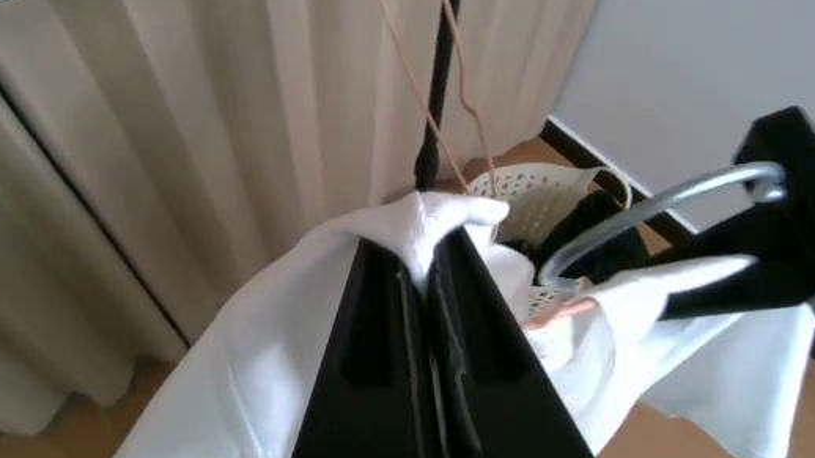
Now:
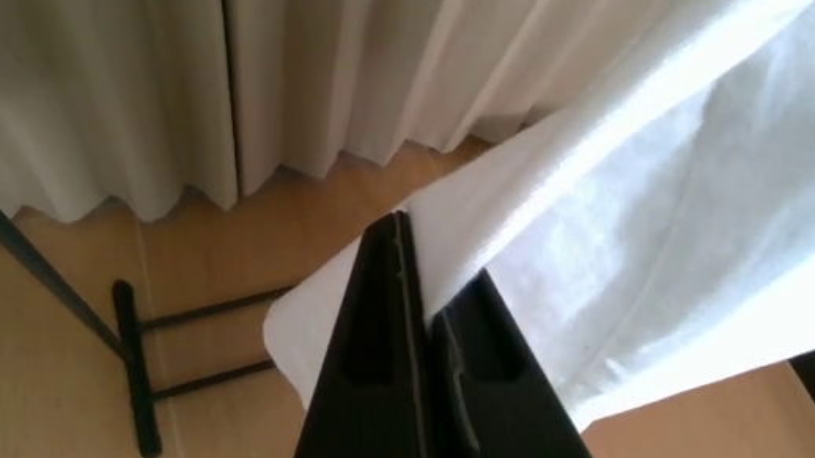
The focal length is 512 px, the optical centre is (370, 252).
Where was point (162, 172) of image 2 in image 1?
[105, 356]
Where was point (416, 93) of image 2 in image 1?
[307, 202]
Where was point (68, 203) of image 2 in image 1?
[29, 418]
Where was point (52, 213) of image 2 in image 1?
[18, 431]
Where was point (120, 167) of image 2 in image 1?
[61, 370]
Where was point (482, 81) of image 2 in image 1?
[361, 169]
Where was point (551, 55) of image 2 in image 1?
[413, 125]
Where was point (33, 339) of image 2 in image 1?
out of view
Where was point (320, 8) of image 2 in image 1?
[179, 178]
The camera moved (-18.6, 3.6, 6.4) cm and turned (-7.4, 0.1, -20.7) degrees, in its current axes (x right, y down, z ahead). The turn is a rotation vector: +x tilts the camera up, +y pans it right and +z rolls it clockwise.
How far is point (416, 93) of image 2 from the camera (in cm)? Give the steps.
Match in image 1: (307, 202)
Lens distortion: small
With the camera's turn undone = (307, 202) rotated by (7.4, -0.1, 20.7) degrees = (339, 116)
Shift in x = 339 − 416 = -77 px
Pixels from centre = 339 − 370 = -31 px
Depth = (focal length × move right − pixels from centre × move ahead) / shift = (512 × (-18.6) − (-31) × 6.4) / (-77) = (-9523.2 − (-198.4)) / (-77) = -9324.8 / (-77) = 121.1 cm
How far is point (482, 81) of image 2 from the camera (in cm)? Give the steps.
Match in image 1: (361, 169)
Lens distortion: small
With the camera's turn undone = (361, 169) rotated by (7.4, -0.1, 20.7) degrees = (403, 103)
Shift in x = 403 − 482 = -79 px
Pixels from centre = 403 − 370 = 33 px
Depth = (focal length × move right − pixels from centre × move ahead) / shift = (512 × (-18.6) − 33 × 6.4) / (-79) = (-9523.2 − 211.2) / (-79) = -9734.4 / (-79) = 123.2 cm
